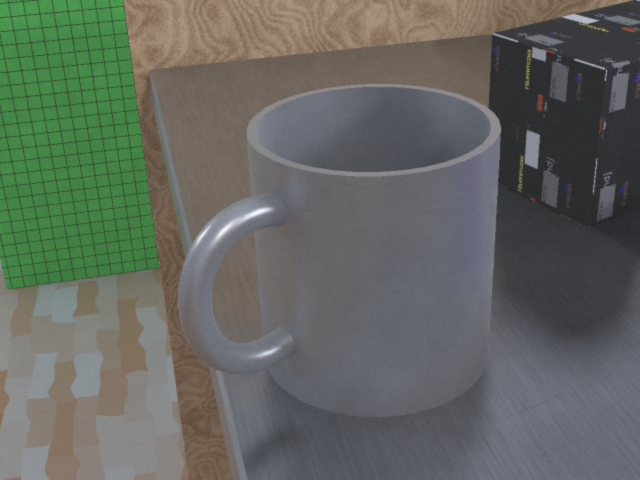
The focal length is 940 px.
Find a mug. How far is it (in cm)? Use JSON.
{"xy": [361, 249], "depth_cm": 27.6}
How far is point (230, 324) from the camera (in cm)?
35.7
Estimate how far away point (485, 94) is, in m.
0.574
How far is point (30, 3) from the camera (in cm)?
156.3
